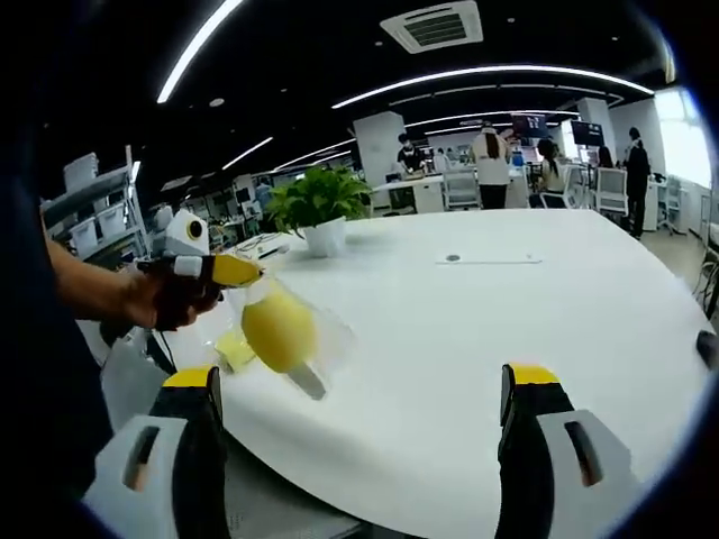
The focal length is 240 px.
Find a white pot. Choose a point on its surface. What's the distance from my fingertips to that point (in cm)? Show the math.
Where the fingertips would meet: pixel (380, 361), depth ≈ 12.8 cm
White pot: pixel (326, 238), depth ≈ 81.8 cm
Forward = object depth - fingertip depth = 81.8 - 12.8 = 69.0 cm
Right of the fingertips ≈ -13.2 cm
Down from the fingertips ≈ -14.8 cm
Total distance = √(forward² + right² + down²) = √(69.0² + (-13.2)² + (-14.8)²) = 71.8 cm
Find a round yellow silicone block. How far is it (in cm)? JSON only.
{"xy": [278, 326], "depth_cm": 18.1}
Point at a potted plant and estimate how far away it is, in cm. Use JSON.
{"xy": [316, 204], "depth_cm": 71.4}
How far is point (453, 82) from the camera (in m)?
3.297
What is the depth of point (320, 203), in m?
0.717
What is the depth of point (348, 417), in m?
0.248
